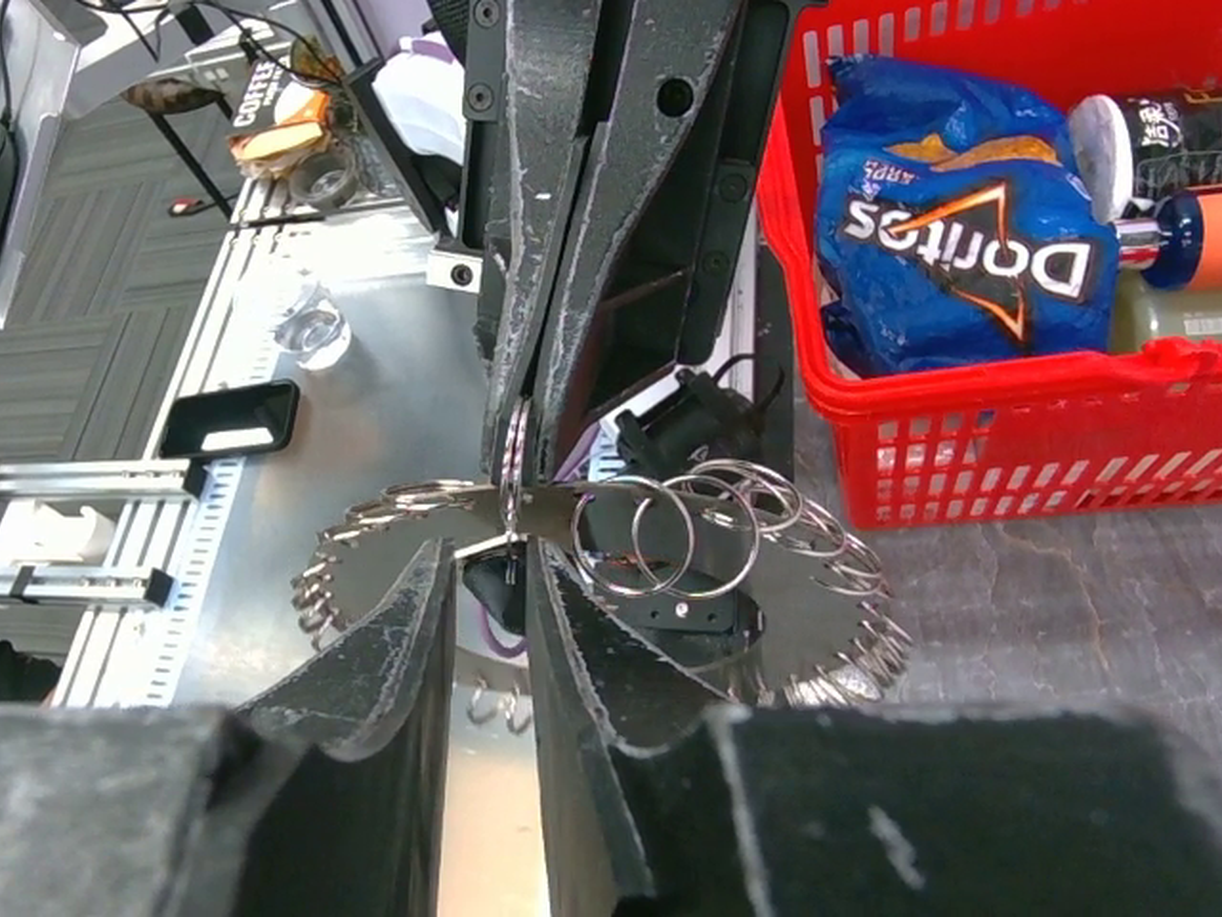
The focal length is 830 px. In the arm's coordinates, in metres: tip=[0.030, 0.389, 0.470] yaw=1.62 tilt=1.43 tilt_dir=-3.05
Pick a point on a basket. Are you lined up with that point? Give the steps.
Basket: pixel (1169, 425)
Going straight down, the gripper lands at: (697, 835)
Gap right in the picture: about 0.267 m
Gap up in the picture: about 0.162 m
Picture right, in the arm's axes = (cos(yaw), sin(yaw)) = (cos(1.62), sin(1.62)) = (-0.049, 0.999)
Picture up, in the arm's axes = (-sin(yaw), cos(yaw)) = (-0.999, -0.049)
Move = gap right * picture right + gap up * picture up = 0.267 * (-0.049, 0.999) + 0.162 * (-0.999, -0.049) = (-0.175, 0.259) m
New position = tip + move = (0.030, 0.389) + (-0.175, 0.259) = (-0.145, 0.648) m
Distance to move = sqrt((-0.175)^2 + 0.259^2) = 0.313 m
Lined up (within 0.02 m)? 0.313 >= 0.02, so no
